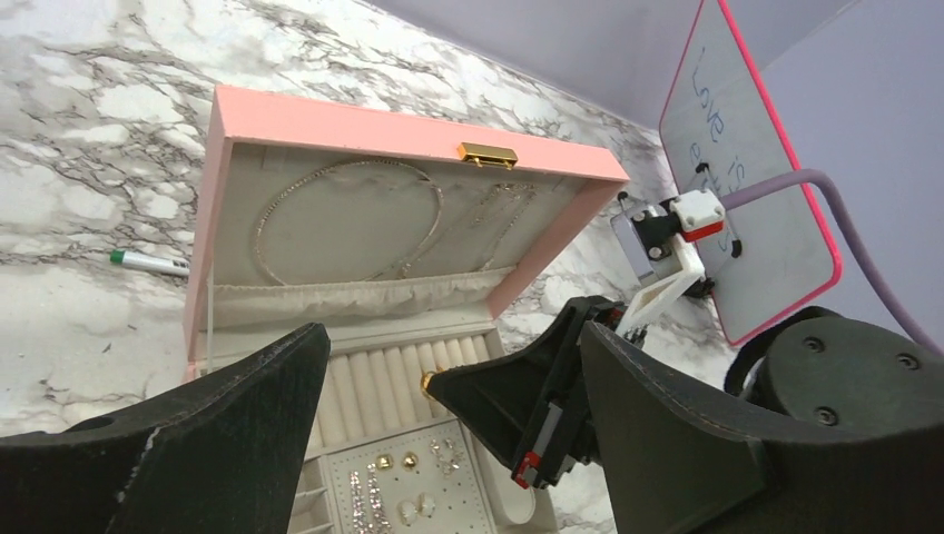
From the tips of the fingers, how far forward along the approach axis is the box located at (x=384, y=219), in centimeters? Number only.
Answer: 11.2
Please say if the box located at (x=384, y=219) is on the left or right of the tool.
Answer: left
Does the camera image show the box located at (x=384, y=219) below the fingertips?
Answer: no
